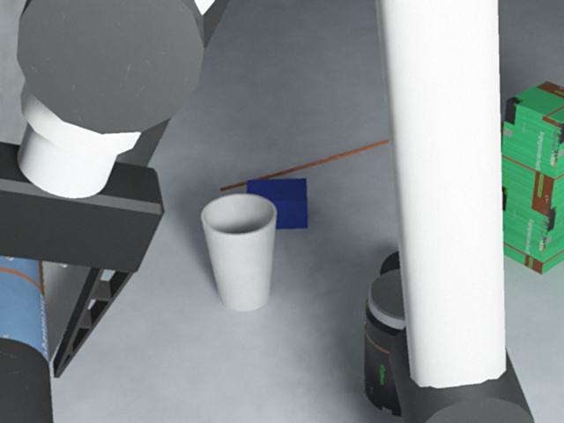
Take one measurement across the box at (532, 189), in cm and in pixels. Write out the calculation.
Physical span ≈ 21.7 cm
Endpoints: (532, 87), (532, 270)
Apparent span = 270 - 87 = 183 px
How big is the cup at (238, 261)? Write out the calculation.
Physical span ≈ 13.3 cm
Endpoints: (238, 194), (238, 310)
Apparent span = 310 - 194 = 116 px
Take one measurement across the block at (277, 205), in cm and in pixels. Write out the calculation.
Physical span ≈ 6.6 cm
Endpoints: (276, 178), (278, 228)
Apparent span = √((278 - 276)² + (228 - 178)²) = 50 px
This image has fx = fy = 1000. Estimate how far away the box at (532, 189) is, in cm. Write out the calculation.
Distance from the camera = focal length · physical span / apparent span = 1000 · 21.7 / 183 = 118.6 cm
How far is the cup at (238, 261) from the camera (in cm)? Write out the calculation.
Distance from the camera = focal length · physical span / apparent span = 1000 · 13.3 / 116 = 114.7 cm
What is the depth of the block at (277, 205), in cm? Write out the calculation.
Distance from the camera = focal length · physical span / apparent span = 1000 · 6.6 / 50 = 132.0 cm
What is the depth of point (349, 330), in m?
1.111
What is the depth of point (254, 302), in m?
1.140
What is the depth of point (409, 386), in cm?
74.4
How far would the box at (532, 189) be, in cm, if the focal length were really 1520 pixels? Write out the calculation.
Distance from the camera = focal length · physical span / apparent span = 1520 · 21.7 / 183 = 180.2 cm
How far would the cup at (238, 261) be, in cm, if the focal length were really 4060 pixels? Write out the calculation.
Distance from the camera = focal length · physical span / apparent span = 4060 · 13.3 / 116 = 465.5 cm
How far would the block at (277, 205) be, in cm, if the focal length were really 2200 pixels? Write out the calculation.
Distance from the camera = focal length · physical span / apparent span = 2200 · 6.6 / 50 = 290.4 cm
